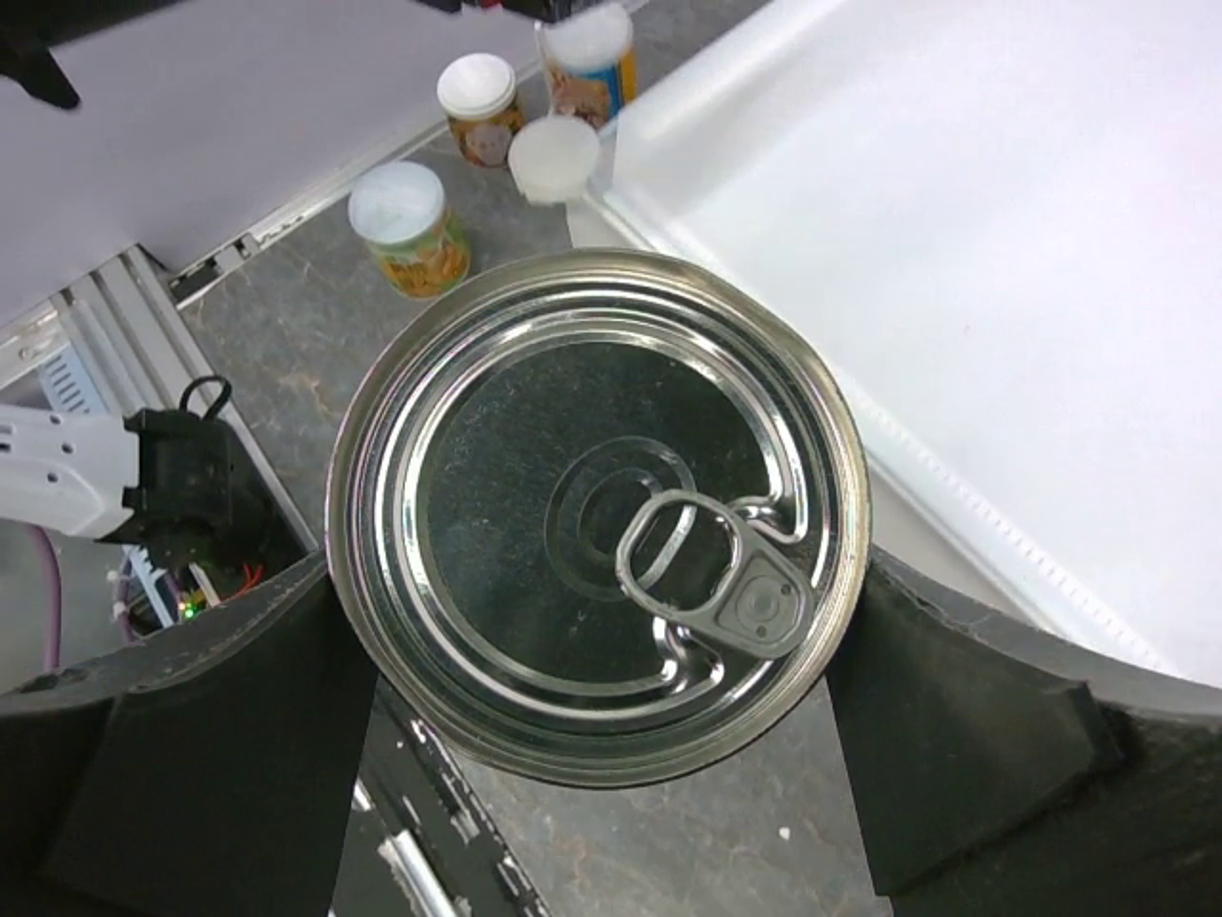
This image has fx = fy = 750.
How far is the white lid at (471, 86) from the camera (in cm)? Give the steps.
Real size ≈ 6.6 cm
Opposite edges: (438, 86), (514, 86)
Size in the image = 514 - 438 = 76 px
Depth = focal length × real size / size in the image = 750 × 6.6 / 76 = 65.1 cm
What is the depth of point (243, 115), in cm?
65.0
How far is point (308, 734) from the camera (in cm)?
10.6
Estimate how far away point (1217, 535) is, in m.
0.22
